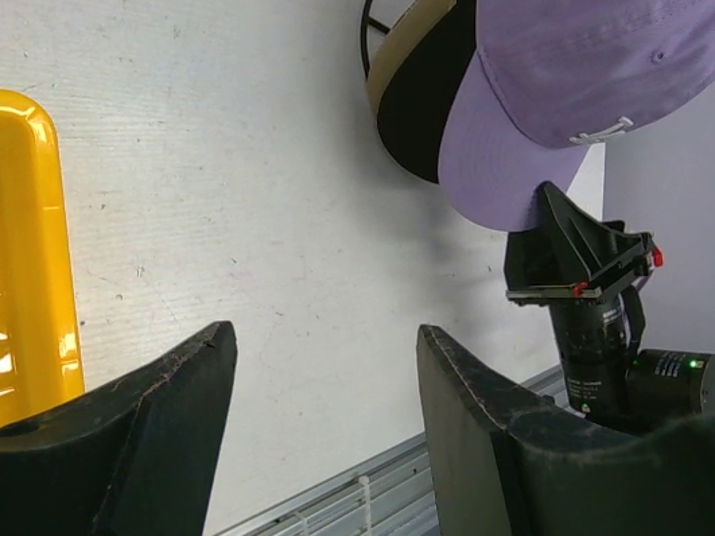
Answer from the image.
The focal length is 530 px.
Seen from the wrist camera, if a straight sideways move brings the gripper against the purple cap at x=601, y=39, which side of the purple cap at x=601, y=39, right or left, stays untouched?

Right

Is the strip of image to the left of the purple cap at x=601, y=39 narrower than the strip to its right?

No

